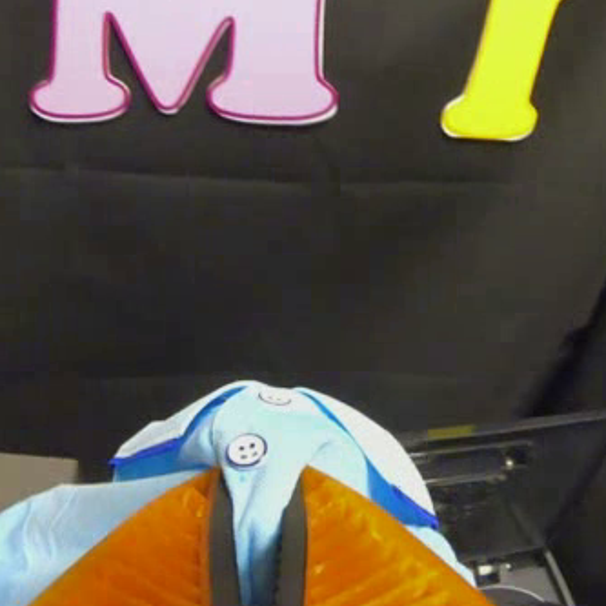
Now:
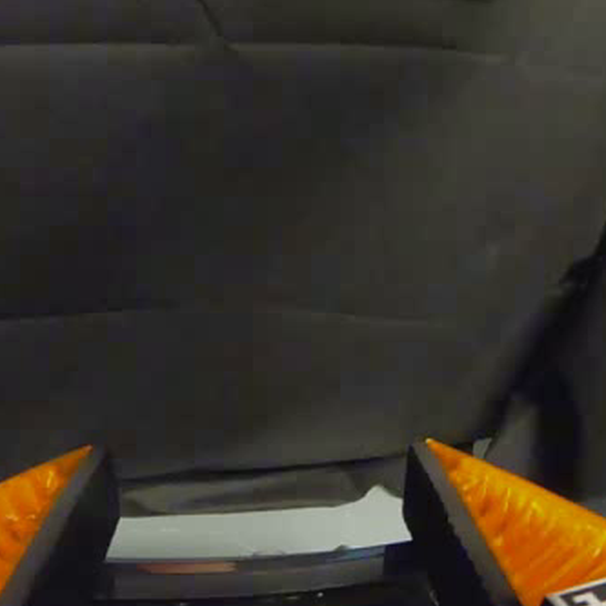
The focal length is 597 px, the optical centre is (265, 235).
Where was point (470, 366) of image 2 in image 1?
[491, 412]
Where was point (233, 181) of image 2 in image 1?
[335, 276]
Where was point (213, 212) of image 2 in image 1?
[318, 297]
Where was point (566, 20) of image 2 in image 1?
[573, 152]
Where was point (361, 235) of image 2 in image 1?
[418, 314]
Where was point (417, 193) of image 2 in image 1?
[460, 283]
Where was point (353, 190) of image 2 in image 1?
[416, 282]
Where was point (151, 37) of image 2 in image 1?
[290, 176]
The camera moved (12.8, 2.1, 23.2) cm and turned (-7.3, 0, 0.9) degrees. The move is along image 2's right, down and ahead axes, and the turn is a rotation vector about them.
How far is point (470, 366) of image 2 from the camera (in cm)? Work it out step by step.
In image 1: (491, 412)
Lens distortion: too large to triangulate
Depth by eye ≈ 82.3 cm
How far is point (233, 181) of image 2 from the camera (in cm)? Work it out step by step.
In image 1: (335, 276)
Lens distortion: too large to triangulate
Depth by eye ≈ 58.4 cm
